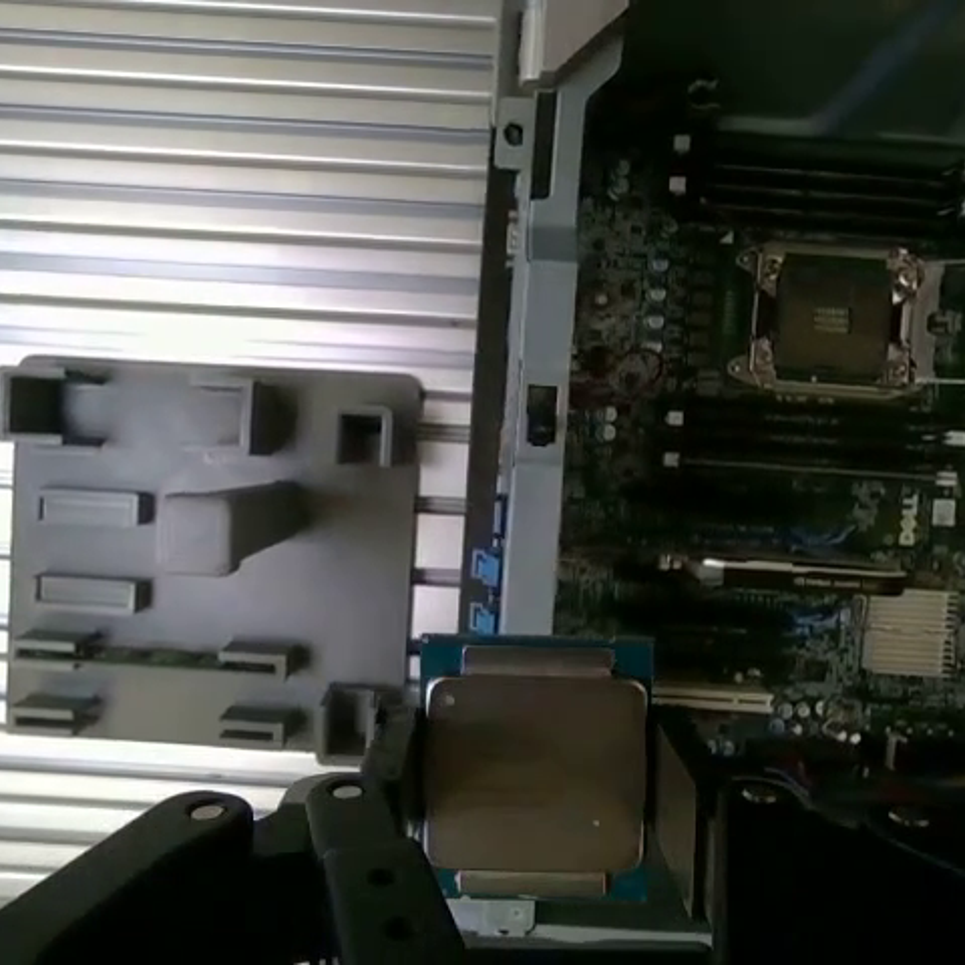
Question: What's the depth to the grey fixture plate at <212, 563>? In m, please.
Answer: 0.290

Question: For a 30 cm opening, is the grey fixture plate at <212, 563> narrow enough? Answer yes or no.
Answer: yes

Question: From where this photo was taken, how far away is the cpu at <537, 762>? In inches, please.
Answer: 6.1

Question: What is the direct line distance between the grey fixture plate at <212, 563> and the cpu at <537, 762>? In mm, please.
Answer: 175

